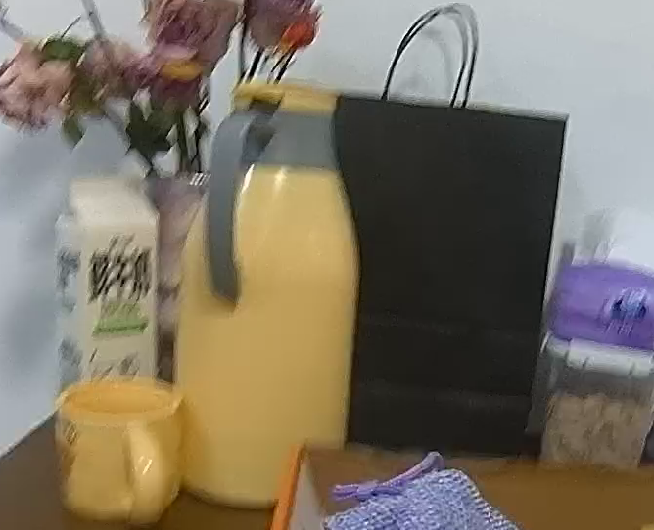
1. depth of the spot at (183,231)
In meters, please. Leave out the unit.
0.639
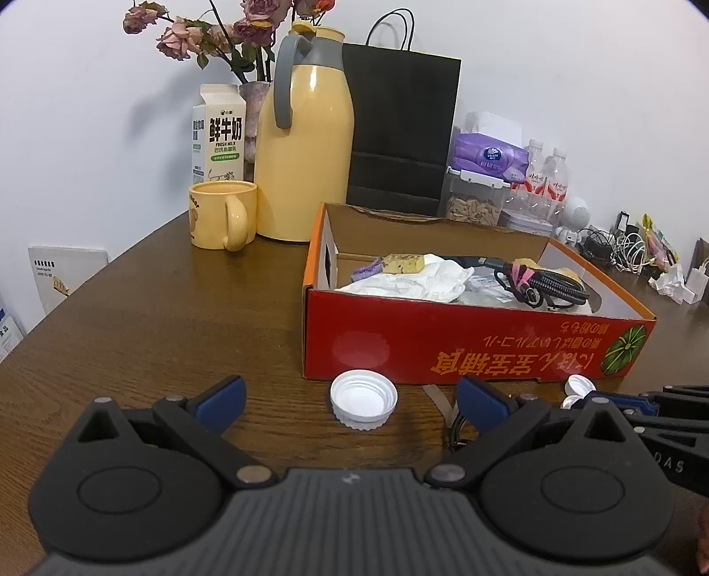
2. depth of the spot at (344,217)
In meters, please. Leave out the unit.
0.393
